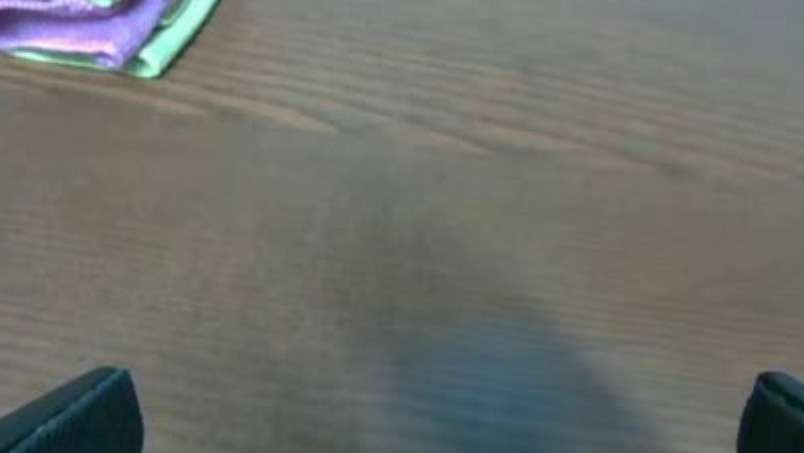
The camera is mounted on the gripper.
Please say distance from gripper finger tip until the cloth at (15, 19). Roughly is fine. Estimated at 12 inches.
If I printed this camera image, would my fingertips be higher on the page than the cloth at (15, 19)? No.
